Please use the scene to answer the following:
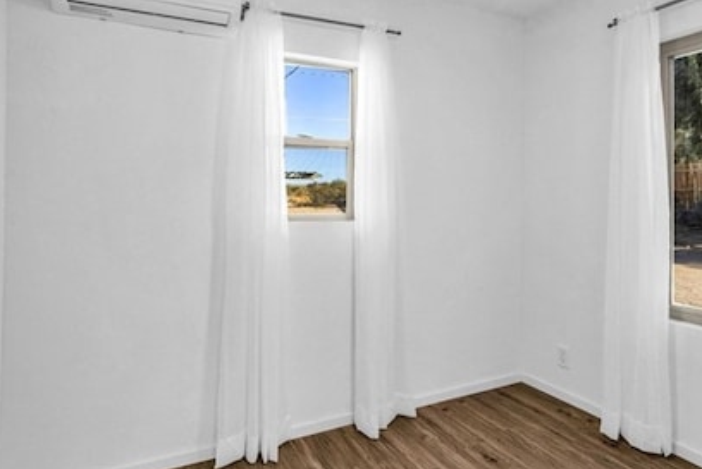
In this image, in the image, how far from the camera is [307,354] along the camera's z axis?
2.82 metres

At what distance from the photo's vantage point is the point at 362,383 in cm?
285

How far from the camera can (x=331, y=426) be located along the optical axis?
9.53 ft

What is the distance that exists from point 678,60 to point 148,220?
2.90 m

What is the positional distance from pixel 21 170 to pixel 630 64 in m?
3.03

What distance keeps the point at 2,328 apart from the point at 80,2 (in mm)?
1427

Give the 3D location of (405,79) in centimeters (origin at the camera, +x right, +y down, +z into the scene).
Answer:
(35, -98, 301)

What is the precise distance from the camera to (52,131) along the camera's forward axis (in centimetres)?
220

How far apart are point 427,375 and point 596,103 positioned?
6.62ft

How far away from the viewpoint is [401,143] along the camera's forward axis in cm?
304

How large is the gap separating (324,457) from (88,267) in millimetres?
1500

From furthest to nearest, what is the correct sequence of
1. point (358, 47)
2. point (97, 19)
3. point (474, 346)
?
point (474, 346) → point (358, 47) → point (97, 19)

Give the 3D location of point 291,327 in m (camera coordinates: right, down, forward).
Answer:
(-0.32, 0.51, 2.77)

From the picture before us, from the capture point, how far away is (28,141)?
2.17 meters

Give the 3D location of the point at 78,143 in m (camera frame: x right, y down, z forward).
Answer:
(-1.23, -0.42, 2.25)

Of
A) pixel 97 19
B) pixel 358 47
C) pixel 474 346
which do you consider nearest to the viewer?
pixel 97 19

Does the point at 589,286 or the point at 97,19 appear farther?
the point at 589,286

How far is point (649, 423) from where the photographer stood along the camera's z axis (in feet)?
8.32

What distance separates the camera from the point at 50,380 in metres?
2.27

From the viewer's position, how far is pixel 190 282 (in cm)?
250

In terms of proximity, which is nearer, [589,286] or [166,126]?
[166,126]

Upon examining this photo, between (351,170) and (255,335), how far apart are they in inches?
43.7

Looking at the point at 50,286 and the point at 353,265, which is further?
the point at 353,265
